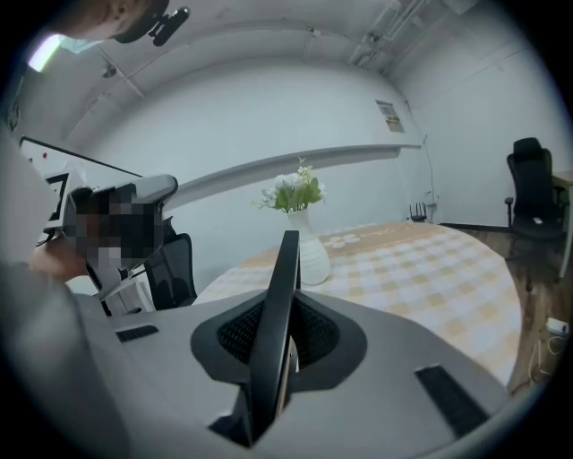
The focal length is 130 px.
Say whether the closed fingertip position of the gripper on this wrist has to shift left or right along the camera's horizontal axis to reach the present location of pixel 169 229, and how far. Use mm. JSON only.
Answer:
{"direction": "left", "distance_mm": 777}

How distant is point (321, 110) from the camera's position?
47.82 inches

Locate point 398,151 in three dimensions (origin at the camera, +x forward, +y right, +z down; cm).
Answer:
(153.8, 173.4, -110.7)

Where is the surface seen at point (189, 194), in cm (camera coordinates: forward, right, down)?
(119.7, -98.2, -31.4)

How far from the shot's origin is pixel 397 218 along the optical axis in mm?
1589

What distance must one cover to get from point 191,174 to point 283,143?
91.7 cm

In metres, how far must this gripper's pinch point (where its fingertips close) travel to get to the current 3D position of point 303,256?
0.23

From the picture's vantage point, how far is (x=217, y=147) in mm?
1086

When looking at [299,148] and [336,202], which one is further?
[336,202]

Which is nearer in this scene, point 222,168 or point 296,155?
point 222,168

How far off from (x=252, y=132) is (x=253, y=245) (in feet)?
3.64

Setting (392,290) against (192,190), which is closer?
(392,290)

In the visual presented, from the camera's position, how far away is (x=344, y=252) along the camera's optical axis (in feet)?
1.58

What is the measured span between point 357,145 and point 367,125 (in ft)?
1.33

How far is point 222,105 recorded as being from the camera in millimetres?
1055

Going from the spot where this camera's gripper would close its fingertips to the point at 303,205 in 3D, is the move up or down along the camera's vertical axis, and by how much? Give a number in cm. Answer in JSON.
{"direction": "up", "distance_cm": 10.0}

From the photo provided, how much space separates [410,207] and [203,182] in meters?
2.77

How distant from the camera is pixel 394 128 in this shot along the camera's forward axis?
1385 mm

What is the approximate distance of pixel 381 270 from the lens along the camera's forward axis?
291 millimetres

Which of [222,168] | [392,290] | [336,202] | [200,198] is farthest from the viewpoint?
[336,202]

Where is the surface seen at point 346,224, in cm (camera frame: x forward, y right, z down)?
(146.1, 71.0, -0.1)

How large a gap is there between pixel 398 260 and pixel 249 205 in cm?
124.0

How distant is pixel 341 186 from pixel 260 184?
89.5 centimetres

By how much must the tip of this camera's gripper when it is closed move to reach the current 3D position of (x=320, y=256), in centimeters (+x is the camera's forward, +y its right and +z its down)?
(22.0, 9.5, 2.8)

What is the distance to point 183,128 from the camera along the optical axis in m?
1.01

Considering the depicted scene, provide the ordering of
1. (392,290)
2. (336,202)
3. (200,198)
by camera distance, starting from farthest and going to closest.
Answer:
(336,202), (200,198), (392,290)

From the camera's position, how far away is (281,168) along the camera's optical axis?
4.377ft
